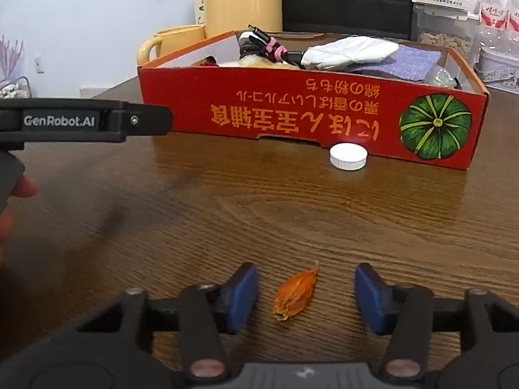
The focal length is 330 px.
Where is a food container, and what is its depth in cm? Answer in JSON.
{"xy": [501, 71], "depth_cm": 48.5}
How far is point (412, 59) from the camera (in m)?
0.302
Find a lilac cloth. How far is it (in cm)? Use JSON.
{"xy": [409, 63], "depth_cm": 28.9}
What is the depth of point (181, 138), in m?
0.314
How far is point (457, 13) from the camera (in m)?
0.456
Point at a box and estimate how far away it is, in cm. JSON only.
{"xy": [414, 122], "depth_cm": 25.4}
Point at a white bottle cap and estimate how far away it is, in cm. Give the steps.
Pixel: (347, 156)
Opposite edges: (330, 156), (366, 156)
Apparent span = 366 - 330 = 36 px
Real span ≈ 2.9 cm
Distance = focal length * real span / apparent span = 330 * 2.9 / 36 = 26.6 cm
